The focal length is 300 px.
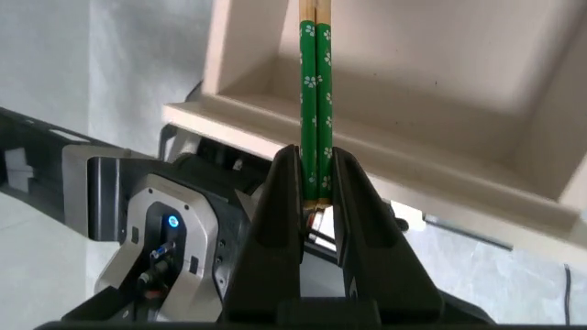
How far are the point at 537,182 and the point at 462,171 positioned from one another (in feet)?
0.234

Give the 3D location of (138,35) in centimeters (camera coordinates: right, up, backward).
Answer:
(-47.7, 39.9, -92.1)

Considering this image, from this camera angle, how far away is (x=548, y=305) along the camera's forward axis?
0.675 m

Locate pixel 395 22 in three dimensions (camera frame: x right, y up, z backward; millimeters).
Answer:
(126, 174, -367)

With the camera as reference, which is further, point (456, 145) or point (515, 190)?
point (456, 145)

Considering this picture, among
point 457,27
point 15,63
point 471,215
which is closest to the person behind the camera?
point 471,215

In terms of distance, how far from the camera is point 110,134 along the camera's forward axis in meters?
1.106

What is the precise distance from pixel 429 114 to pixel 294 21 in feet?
0.706

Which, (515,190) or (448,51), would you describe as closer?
(515,190)

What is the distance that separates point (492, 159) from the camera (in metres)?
0.361

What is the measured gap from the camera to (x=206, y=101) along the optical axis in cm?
32.7

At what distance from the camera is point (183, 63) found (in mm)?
886

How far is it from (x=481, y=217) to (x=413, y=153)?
0.085m

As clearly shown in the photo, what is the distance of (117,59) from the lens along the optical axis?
38.78 inches

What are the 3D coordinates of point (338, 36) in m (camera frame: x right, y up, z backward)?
(0.060, 0.169, -0.394)

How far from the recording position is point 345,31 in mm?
390

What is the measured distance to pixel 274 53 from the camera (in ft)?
1.357

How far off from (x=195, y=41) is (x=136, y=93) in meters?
0.314

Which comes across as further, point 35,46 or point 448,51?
point 35,46

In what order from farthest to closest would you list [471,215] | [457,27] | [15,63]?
[15,63]
[457,27]
[471,215]

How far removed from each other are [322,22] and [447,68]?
283mm

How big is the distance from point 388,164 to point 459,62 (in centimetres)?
17.7

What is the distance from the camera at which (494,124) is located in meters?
0.354
